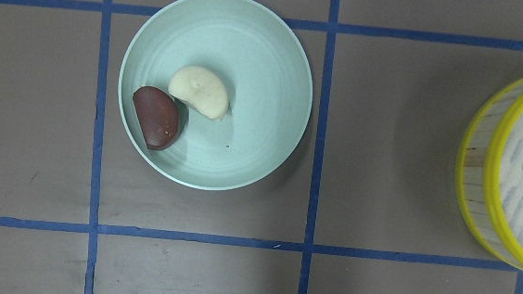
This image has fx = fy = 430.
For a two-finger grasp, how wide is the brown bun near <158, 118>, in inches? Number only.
1.6
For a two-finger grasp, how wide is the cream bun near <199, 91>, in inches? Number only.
1.7
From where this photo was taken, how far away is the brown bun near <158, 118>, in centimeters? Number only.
42.9
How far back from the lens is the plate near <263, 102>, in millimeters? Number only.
465
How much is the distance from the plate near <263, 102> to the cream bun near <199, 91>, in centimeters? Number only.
7.7
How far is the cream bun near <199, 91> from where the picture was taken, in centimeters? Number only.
42.7
